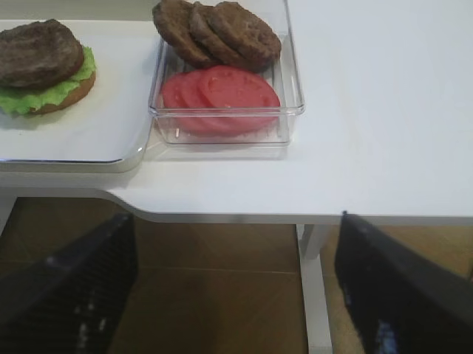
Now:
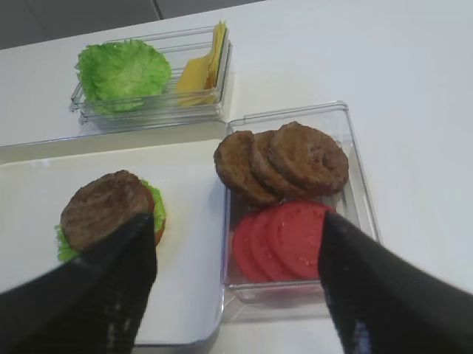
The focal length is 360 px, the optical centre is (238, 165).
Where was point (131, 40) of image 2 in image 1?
out of view
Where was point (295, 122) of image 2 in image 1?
[236, 3]
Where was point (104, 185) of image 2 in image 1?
[32, 31]
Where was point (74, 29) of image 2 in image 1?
out of view
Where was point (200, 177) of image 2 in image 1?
[136, 49]
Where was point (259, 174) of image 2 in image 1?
[197, 33]
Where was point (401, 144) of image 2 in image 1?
[328, 44]
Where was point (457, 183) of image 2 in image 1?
[369, 74]
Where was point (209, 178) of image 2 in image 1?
[144, 49]
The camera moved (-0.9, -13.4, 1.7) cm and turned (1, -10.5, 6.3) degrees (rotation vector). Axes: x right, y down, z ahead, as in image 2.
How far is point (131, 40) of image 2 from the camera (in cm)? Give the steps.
In image 1: out of view, so can't triangulate
Estimated depth ≈ 52.0 cm
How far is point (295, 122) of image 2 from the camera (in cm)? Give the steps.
In image 1: (236, 3)
Lens distortion: small
Corrected for the turn = (236, 3) rotated by (-1, 10.5, -6.3) degrees = (285, 6)
Shift in y = 6 - 122 = -116 px
Pixels from centre = 6 - 165 = -159 px
Depth = (focal length × move down - pixels from centre × move ahead) / shift = (360 × (-13.4) - (-159) × 1.7) / (-116) = (-4824 - (-270.3)) / (-116) = -4553.7 / (-116) = 39.3 cm
